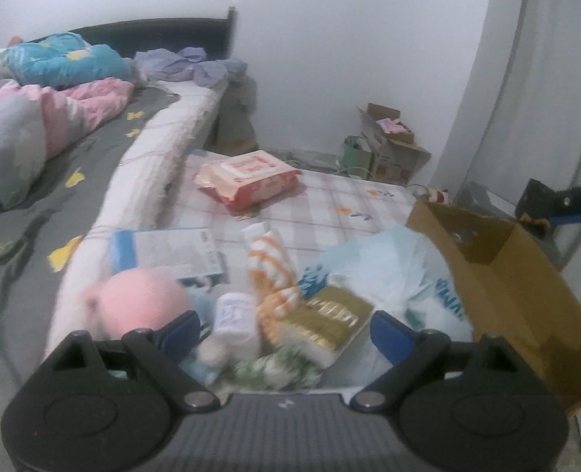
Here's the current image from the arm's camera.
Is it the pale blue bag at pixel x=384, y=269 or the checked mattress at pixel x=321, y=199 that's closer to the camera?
pale blue bag
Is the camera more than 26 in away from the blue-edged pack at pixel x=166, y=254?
no
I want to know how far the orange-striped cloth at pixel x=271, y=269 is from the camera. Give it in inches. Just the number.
10.3
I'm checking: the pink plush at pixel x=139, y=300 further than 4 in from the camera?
yes
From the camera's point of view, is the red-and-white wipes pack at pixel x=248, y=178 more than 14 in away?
yes
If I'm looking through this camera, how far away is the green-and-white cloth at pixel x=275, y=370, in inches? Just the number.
8.6
